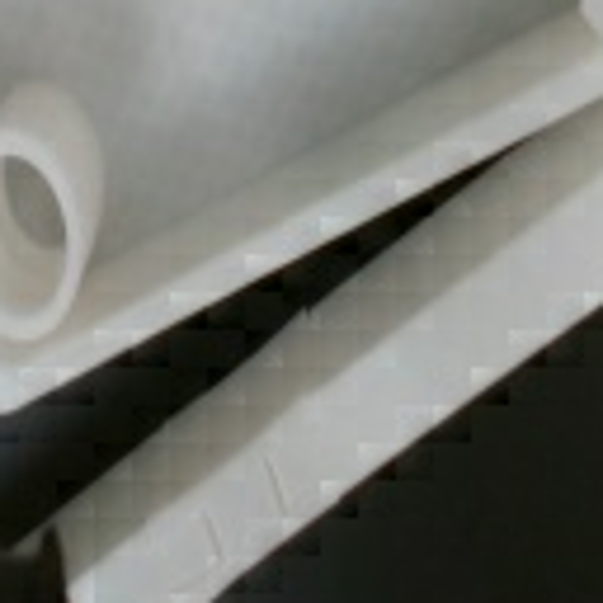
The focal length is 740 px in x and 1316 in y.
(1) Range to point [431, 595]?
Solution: 259 millimeters
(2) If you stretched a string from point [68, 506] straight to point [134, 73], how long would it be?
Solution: 88 millimeters
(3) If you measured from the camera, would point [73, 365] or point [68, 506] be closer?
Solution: point [73, 365]
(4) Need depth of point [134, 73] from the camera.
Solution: 211 millimeters
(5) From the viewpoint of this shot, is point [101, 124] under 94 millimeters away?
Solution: no
